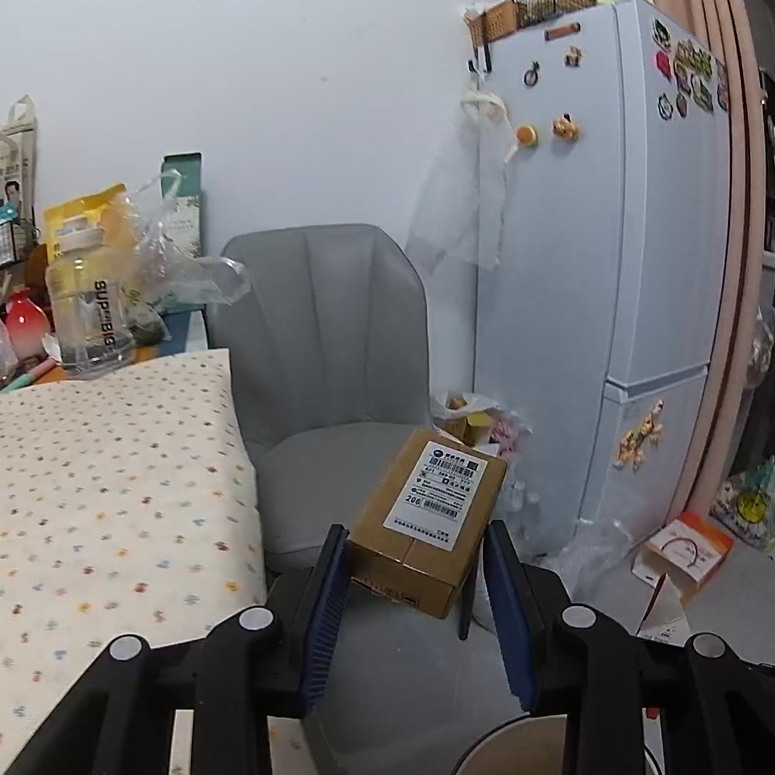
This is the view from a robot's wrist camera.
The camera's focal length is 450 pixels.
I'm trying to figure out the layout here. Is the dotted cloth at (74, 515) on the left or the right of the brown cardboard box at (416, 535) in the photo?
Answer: Left
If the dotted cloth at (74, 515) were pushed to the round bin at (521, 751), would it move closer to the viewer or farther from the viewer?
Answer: Farther
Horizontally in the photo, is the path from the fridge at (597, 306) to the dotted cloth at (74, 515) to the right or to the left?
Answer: Left
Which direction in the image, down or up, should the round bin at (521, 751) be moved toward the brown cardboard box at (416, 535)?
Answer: Up
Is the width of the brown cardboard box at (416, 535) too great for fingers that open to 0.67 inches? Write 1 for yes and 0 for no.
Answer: 1
